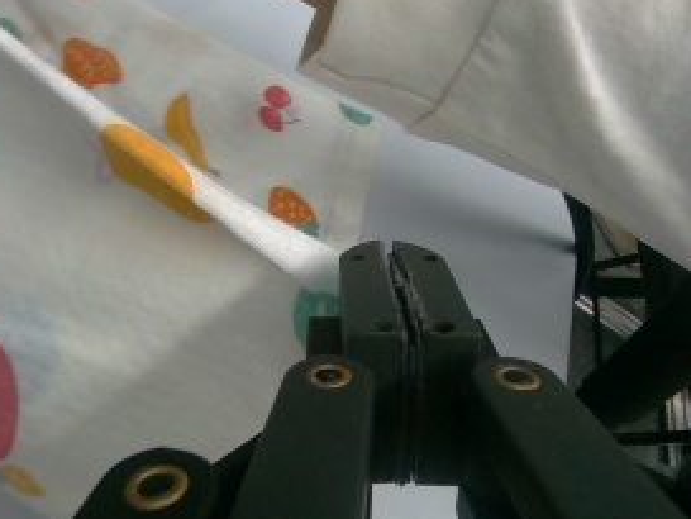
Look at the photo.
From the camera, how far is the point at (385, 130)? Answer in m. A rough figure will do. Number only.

0.30

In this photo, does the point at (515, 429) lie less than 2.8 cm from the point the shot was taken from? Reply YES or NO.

NO.

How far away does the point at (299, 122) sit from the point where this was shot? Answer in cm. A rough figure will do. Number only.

27

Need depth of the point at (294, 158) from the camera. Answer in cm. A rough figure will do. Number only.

26

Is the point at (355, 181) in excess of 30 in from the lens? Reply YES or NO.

NO.

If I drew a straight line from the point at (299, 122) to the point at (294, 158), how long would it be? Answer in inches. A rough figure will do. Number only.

1

